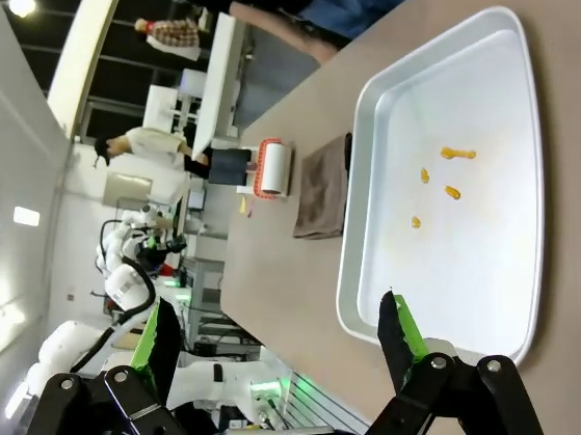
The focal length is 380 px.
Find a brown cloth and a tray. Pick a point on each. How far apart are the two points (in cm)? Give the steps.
Brown cloth: pixel (323, 183), depth ~ 64.3 cm
Tray: pixel (467, 269), depth ~ 33.4 cm
Offset across the image ~ 13.6 cm
Depth offset = 64.3 - 33.4 = 30.9 cm
Straight-line distance = sqrt(offset across the image**2 + depth offset**2) = sqrt(13.6**2 + 30.9**2) = 33.8 cm
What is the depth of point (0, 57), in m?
2.507
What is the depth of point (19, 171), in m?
3.530
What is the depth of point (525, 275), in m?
0.265
